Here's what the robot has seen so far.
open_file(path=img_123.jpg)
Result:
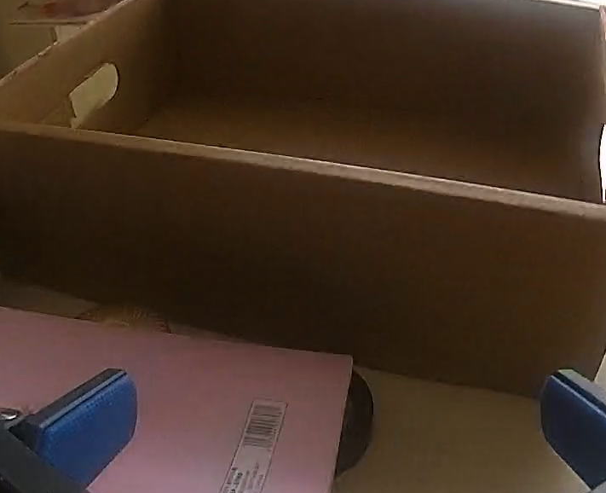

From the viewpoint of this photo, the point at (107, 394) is 119 millimetres away.
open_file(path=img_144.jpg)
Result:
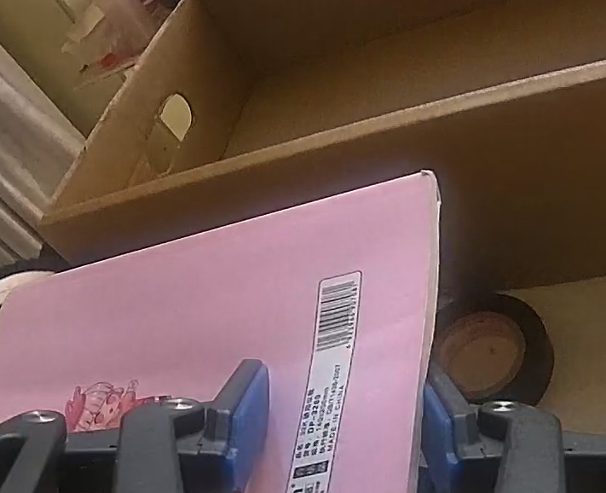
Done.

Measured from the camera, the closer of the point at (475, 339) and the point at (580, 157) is the point at (580, 157).
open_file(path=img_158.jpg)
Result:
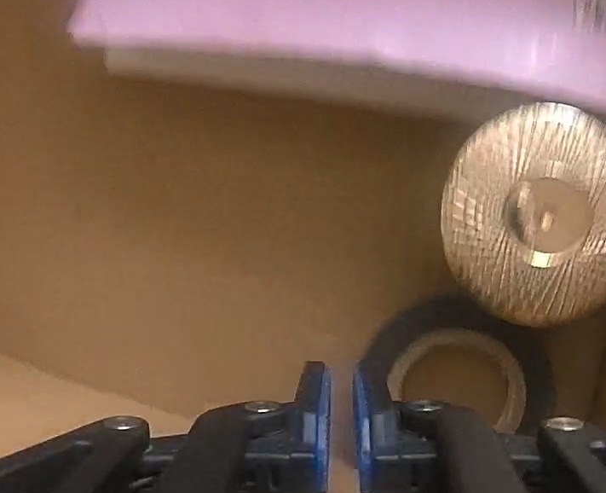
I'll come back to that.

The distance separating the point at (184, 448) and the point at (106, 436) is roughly 13 millimetres.
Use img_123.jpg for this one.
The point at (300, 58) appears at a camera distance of 547 millimetres.
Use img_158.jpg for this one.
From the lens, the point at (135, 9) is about 210 millimetres away.
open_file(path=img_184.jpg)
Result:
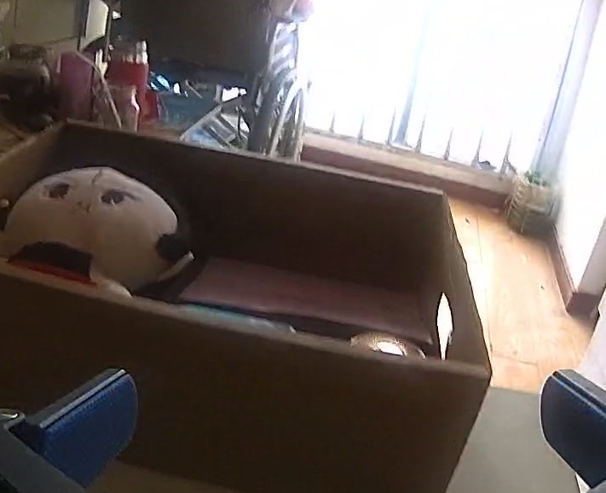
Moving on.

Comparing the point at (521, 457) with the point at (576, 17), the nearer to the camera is the point at (521, 457).
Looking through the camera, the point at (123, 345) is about 373 millimetres away.
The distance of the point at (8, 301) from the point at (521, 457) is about 404 millimetres.
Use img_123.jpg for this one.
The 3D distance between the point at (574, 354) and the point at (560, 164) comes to 242 millimetres.
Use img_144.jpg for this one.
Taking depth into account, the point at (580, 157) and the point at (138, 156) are 322 millimetres apart.
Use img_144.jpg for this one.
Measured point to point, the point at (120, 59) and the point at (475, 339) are 1098 millimetres apart.
